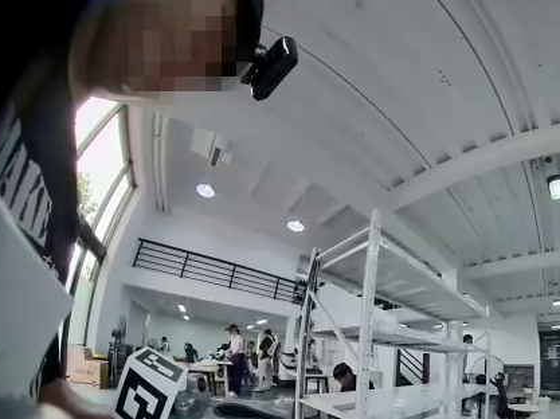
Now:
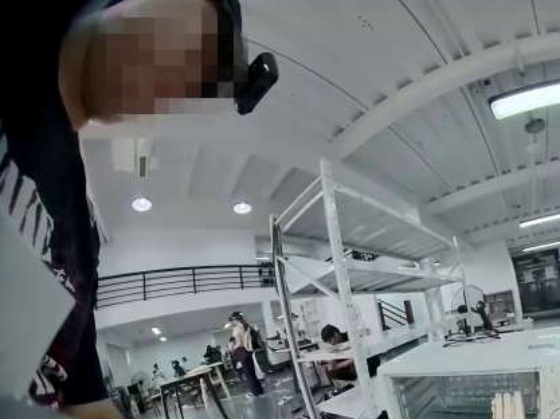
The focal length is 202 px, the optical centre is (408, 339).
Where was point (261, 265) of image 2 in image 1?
[298, 282]
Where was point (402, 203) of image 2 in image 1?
[442, 262]
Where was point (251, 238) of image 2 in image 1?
[296, 255]
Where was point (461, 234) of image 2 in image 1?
[493, 302]
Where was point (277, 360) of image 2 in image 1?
[285, 377]
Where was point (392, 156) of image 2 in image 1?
[443, 216]
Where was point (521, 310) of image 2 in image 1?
[539, 387]
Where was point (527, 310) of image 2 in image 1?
[544, 387]
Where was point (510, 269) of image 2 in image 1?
[536, 343]
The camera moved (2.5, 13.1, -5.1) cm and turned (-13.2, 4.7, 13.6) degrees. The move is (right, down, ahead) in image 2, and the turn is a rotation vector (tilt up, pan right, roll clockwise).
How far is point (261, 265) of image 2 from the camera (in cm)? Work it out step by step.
Same point in image 1: (298, 282)
Lens distortion: too large to triangulate
Estimated depth ≈ 561.8 cm
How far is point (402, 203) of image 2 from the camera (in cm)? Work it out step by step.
Same point in image 1: (442, 262)
Lens distortion: too large to triangulate
Estimated depth ≈ 240.5 cm
